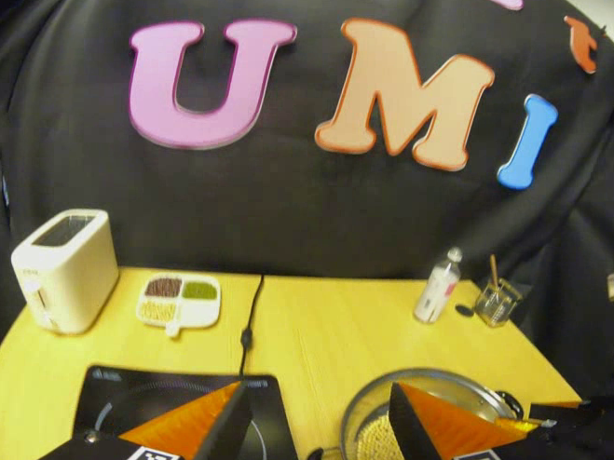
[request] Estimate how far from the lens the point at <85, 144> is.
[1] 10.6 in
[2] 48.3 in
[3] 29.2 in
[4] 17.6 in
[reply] 4
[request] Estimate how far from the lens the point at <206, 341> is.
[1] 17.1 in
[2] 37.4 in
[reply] 1
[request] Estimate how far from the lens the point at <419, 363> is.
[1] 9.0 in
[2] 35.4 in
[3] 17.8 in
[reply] 3
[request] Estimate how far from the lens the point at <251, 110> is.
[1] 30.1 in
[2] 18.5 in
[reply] 2
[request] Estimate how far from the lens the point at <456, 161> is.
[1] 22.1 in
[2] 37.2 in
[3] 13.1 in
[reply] 1
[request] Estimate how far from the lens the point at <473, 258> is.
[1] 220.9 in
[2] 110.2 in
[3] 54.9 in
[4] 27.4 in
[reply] 4
